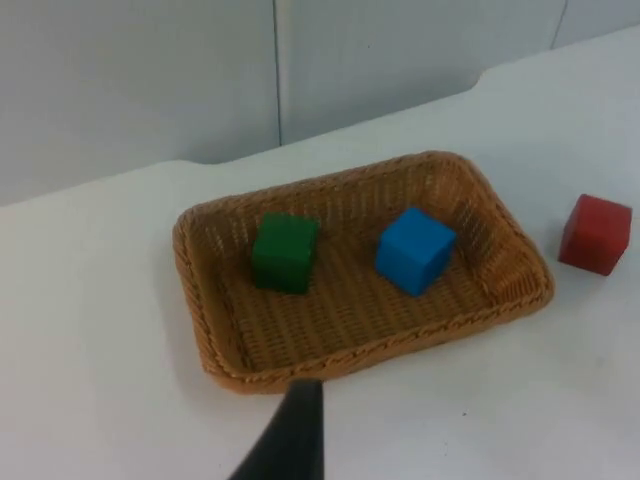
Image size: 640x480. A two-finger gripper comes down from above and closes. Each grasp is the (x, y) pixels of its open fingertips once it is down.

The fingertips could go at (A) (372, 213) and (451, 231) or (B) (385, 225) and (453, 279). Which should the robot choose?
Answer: B

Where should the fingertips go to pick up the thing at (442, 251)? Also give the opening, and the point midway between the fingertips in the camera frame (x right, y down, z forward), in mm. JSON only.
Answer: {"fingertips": [[373, 240], [458, 267]], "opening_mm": 81, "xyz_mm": [84, 2, 563]}

